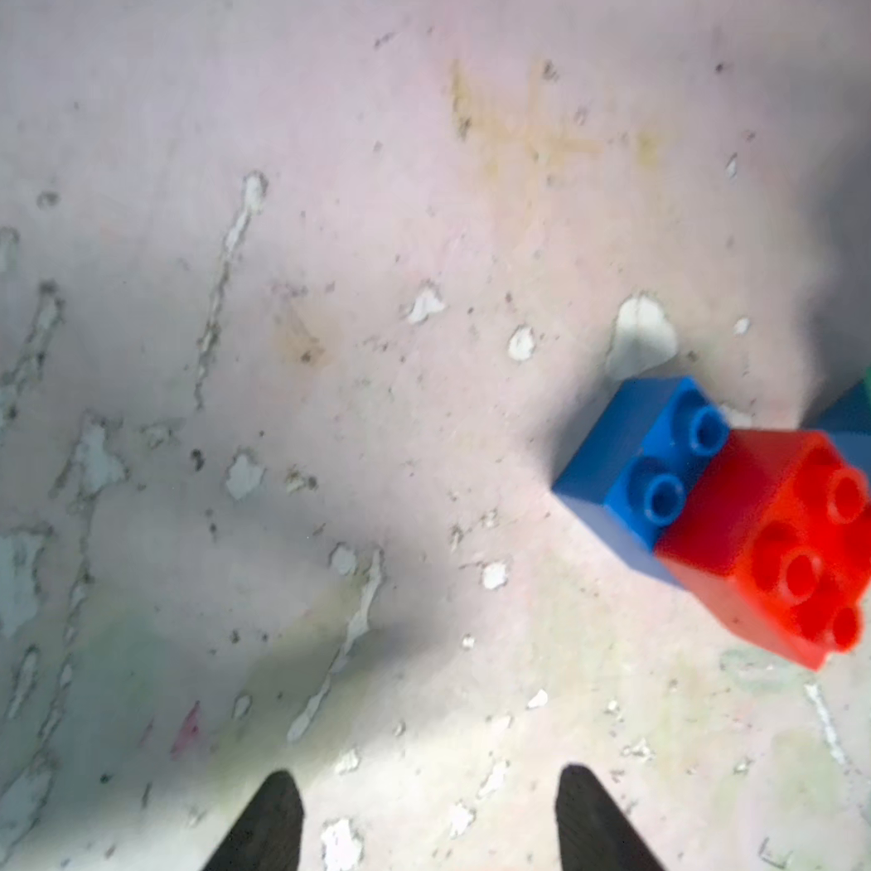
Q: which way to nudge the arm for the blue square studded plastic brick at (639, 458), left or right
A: right
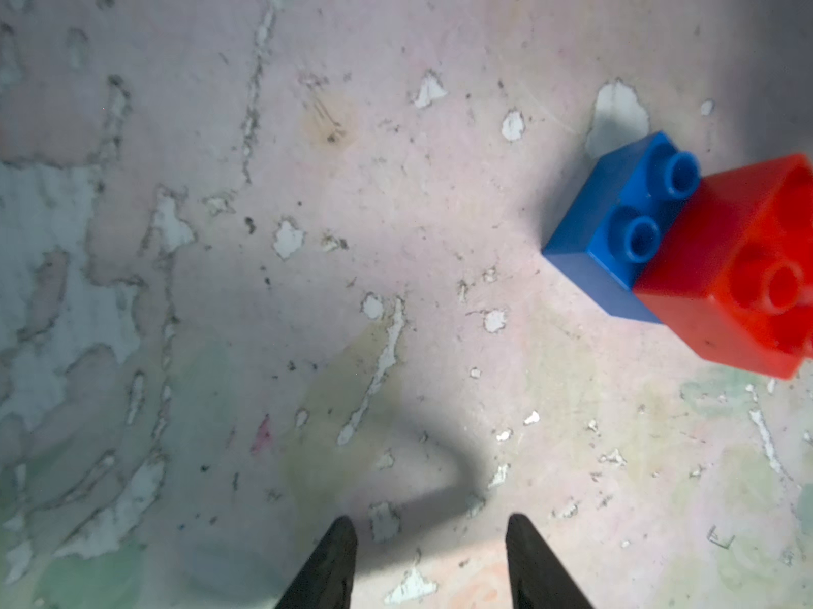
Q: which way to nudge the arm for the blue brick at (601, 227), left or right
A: right
